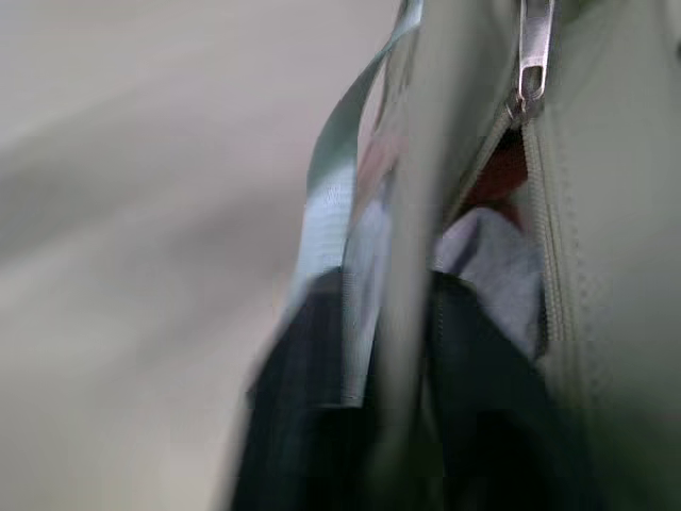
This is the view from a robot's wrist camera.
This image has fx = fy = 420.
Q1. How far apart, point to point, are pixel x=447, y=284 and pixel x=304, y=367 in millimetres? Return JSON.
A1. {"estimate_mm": 29}

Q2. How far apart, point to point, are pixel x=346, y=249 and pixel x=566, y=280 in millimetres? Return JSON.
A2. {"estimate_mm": 47}

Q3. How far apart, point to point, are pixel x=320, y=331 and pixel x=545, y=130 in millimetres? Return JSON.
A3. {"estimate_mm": 66}

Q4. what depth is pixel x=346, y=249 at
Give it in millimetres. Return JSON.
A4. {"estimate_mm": 97}

